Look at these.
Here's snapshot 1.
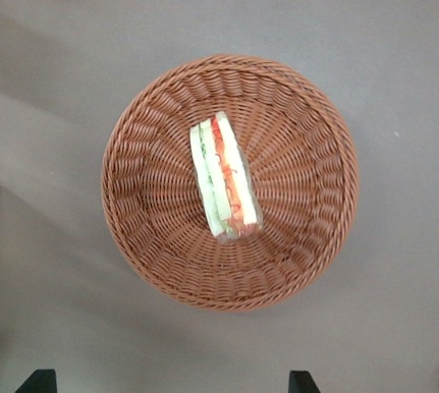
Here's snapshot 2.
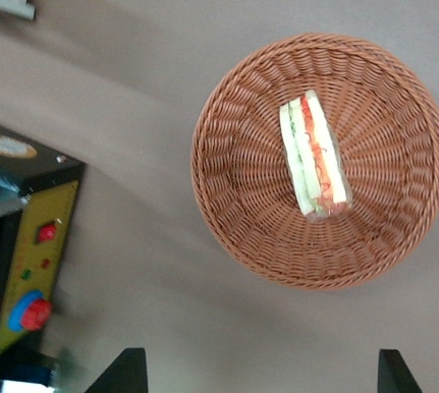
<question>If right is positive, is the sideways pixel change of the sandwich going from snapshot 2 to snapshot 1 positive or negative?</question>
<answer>negative</answer>
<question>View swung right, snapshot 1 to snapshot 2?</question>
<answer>no</answer>
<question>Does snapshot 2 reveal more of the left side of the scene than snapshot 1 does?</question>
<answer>yes</answer>
